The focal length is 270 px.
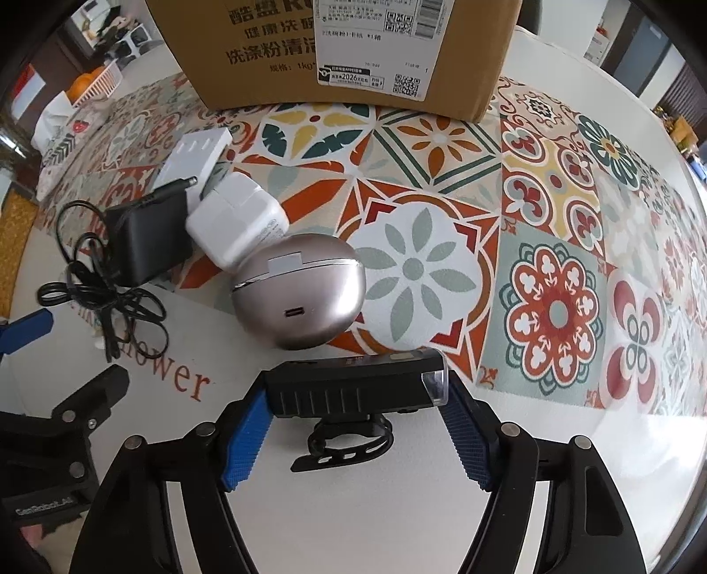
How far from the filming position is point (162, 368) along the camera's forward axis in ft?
0.46

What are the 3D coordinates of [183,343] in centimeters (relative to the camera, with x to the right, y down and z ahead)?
(-10.6, 2.4, 14.1)

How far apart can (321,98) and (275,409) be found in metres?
0.21

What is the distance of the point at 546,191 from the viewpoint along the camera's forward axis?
145 millimetres

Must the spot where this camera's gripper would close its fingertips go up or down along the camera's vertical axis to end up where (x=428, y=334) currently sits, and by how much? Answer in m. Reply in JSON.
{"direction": "up", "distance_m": 0.021}

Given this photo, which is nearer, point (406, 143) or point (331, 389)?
point (331, 389)

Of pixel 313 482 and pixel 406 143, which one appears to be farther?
pixel 406 143

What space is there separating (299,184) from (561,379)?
0.648 ft

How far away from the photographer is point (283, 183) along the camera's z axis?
0.16 meters

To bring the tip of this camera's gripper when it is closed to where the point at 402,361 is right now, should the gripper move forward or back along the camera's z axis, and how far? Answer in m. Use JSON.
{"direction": "back", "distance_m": 0.028}

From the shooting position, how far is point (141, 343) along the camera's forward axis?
14.3 cm

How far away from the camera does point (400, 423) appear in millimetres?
125

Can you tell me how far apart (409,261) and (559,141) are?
0.19 metres

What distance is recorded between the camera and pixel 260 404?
0.09 meters

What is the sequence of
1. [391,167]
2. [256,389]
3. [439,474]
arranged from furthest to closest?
[391,167], [439,474], [256,389]

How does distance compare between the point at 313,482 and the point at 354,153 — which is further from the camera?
the point at 354,153

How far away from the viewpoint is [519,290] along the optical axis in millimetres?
133

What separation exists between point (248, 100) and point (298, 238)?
0.531ft

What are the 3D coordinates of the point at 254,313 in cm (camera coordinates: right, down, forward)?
(-4.5, 0.4, 11.3)

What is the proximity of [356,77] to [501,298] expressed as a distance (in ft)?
0.55

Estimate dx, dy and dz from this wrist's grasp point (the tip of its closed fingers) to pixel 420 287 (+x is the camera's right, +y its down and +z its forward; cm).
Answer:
(3.1, -4.5, 0.9)

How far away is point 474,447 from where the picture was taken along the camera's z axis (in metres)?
0.07

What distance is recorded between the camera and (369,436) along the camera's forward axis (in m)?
0.10

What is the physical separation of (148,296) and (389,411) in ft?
0.56

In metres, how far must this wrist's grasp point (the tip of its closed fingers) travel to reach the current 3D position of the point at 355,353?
0.01

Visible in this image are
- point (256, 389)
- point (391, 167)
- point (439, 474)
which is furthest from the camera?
point (391, 167)

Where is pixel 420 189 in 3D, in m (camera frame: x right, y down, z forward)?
(0.038, -0.069, 0.149)
